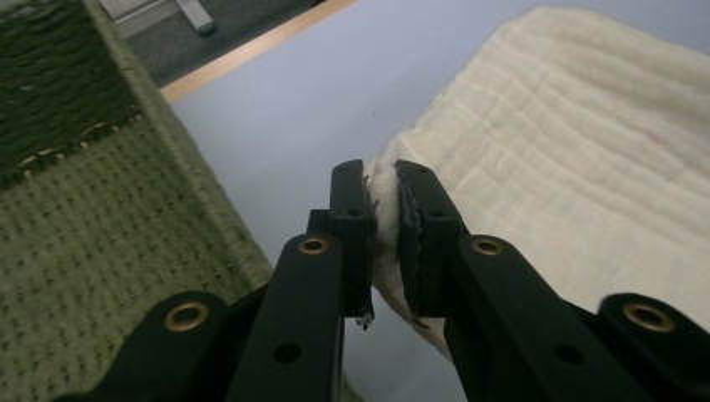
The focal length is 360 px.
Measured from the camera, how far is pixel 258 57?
355 mm

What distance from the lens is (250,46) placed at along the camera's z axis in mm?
366

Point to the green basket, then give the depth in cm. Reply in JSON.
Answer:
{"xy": [92, 218], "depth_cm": 28.4}

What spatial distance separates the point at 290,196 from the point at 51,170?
0.687ft

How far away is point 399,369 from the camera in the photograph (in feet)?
0.76

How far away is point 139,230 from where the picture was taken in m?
0.28

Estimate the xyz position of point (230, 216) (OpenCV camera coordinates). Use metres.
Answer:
(-0.054, 0.007, 0.159)

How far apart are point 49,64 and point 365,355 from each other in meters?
0.31

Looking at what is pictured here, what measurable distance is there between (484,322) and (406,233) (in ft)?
0.12

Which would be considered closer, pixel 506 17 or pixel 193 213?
pixel 193 213

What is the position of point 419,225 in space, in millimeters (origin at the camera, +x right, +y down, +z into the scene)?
(16, 6, 86)

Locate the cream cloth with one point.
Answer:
(578, 158)

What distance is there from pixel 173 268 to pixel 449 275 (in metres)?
0.24

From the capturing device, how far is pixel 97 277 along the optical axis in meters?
0.26

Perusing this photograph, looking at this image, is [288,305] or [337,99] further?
[337,99]

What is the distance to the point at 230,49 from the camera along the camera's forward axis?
1259mm

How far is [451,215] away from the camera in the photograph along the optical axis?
84mm

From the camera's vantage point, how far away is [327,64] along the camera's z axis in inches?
13.67

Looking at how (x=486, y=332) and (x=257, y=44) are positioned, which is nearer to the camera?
(x=486, y=332)
